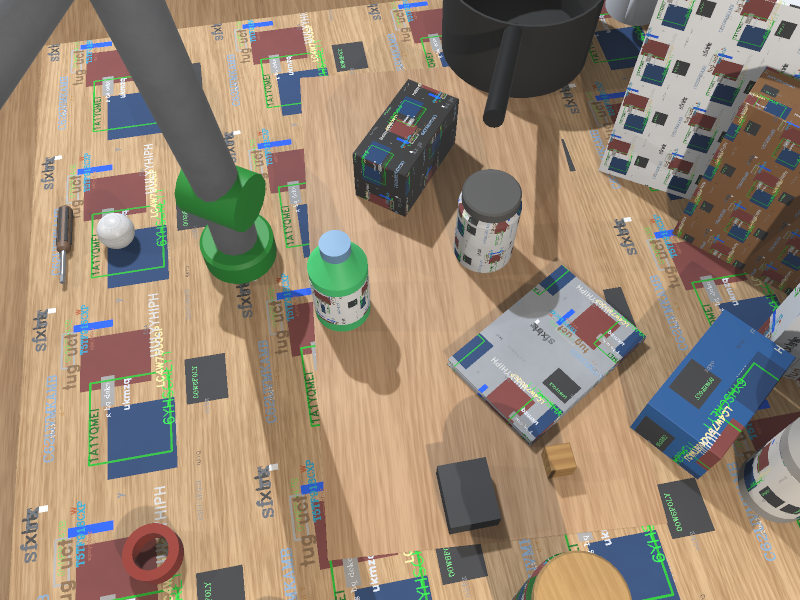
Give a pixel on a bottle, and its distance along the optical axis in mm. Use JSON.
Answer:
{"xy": [339, 282], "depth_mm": 729}

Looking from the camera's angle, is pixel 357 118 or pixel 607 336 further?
pixel 357 118

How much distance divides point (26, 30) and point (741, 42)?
59.9 cm

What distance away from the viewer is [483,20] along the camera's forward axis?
2.905 ft

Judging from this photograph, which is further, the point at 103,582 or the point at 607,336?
the point at 607,336

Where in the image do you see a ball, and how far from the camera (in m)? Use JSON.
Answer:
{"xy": [115, 230], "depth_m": 0.828}

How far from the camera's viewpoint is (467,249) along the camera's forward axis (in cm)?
80.9

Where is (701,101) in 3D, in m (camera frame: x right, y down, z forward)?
(0.305, -0.201, 0.775)

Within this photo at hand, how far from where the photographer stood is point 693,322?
0.813 metres

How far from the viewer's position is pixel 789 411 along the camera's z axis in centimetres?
76.3

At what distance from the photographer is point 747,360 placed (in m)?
0.720

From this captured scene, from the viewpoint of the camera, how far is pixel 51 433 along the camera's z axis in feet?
2.463

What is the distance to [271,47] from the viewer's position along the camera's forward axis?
101.9 cm

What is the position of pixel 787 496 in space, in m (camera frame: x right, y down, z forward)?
(0.333, 0.169, 0.658)

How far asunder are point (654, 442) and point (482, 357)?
18.5cm

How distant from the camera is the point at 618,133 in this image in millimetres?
854

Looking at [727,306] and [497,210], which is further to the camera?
[727,306]

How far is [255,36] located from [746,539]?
836 millimetres

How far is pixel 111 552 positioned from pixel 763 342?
638 mm
